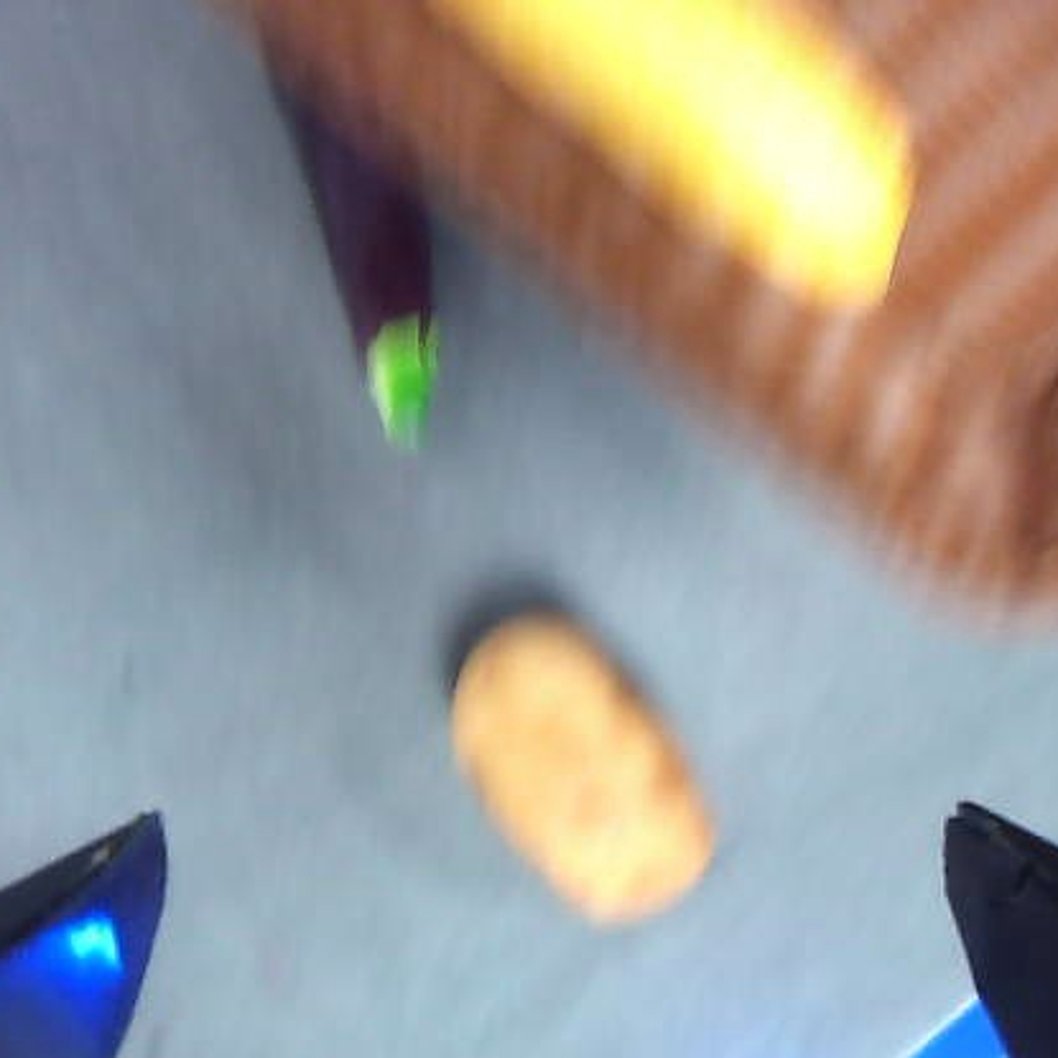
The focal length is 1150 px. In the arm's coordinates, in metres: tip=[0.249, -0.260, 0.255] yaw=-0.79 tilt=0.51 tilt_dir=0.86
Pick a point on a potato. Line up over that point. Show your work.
Potato: at (579, 804)
Spot straight below the gripper: (592, 815)
Offset right in the picture ~ -0.004 m
Offset up in the picture ~ 0.004 m
Picture right, in the arm's axes = (cos(yaw), sin(yaw)) = (cos(-0.79), sin(-0.79)) = (0.704, -0.710)
Picture up, in the arm's axes = (-sin(yaw), cos(yaw)) = (0.710, 0.704)
Move = offset right * picture right + offset up * picture up = -0.004 * (0.704, -0.710) + 0.004 * (0.710, 0.704) = (0.000, 0.006) m
New position = tip + move = (0.249, -0.260) + (0.000, 0.006) = (0.249, -0.254) m
Distance to move = sqrt(0.000**2 + 0.006**2) = 0.006 m
Lined up to begin with (within 0.02 m)? 0.006 < 0.02, so yes
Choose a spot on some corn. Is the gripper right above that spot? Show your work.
Corn: at (707, 115)
Spot straight below the gripper: (592, 815)
Offset right in the picture ~ 0.026 m
Offset up in the picture ~ 0.135 m
Picture right, in the arm's axes = (cos(yaw), sin(yaw)) = (cos(-0.79), sin(-0.79)) = (0.704, -0.710)
Picture up, in the arm's axes = (-sin(yaw), cos(yaw)) = (0.710, 0.704)
Move = offset right * picture right + offset up * picture up = 0.026 * (0.704, -0.710) + 0.135 * (0.710, 0.704) = (0.114, 0.077) m
New position = tip + move = (0.249, -0.260) + (0.114, 0.077) = (0.363, -0.183) m
Distance to move = sqrt(0.114**2 + 0.077**2) = 0.138 m
Lined up (within 0.02 m)? 0.138 >= 0.02, so no
